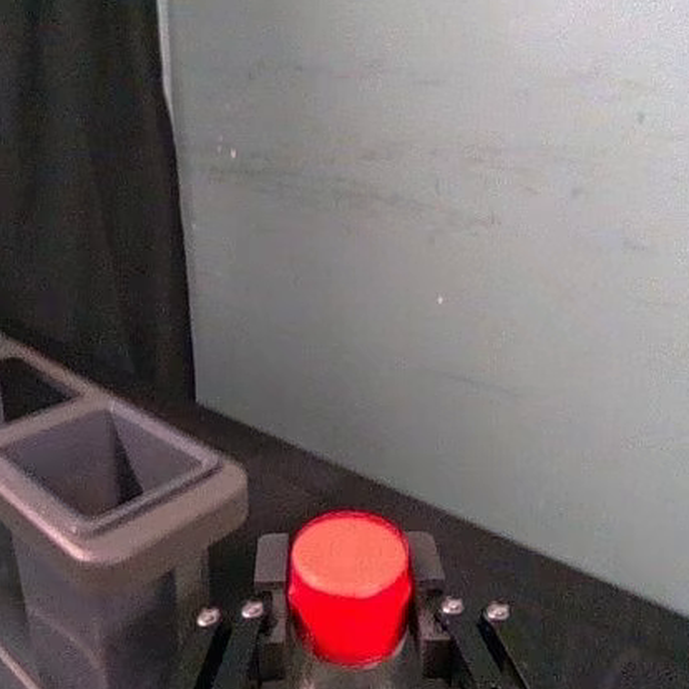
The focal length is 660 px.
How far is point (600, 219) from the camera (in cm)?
61.7
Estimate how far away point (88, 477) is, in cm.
24.7
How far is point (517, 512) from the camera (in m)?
0.765
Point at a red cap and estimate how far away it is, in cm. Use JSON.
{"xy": [347, 581], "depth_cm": 13.5}
